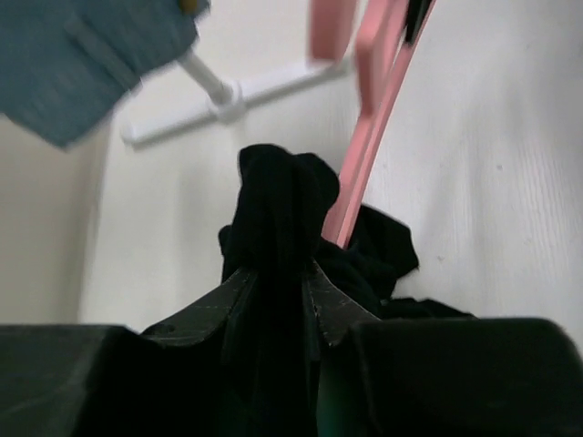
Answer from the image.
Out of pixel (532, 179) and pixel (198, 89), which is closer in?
pixel (532, 179)
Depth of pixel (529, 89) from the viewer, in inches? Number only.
15.7
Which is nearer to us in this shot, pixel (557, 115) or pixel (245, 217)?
pixel (245, 217)
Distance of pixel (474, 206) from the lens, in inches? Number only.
15.4
